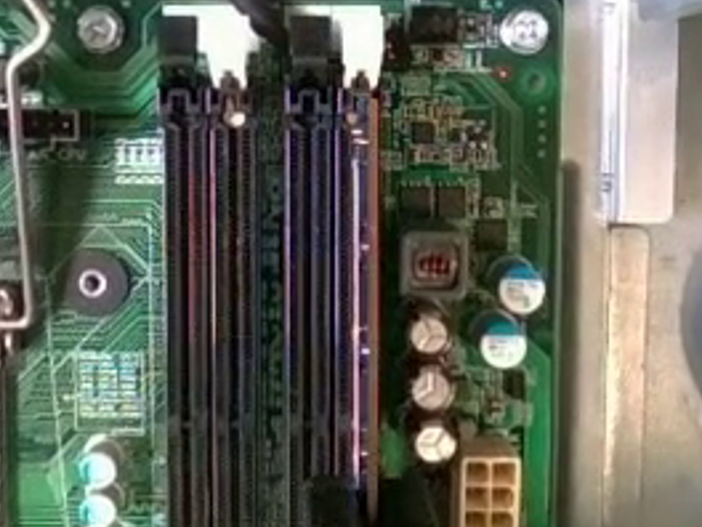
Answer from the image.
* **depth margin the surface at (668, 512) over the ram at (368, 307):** 1.5 inches
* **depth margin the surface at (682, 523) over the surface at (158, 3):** 1.4 inches
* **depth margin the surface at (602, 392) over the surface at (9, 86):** 1.8 inches
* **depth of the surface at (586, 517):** 8.0 inches
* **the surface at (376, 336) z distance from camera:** 6.8 inches
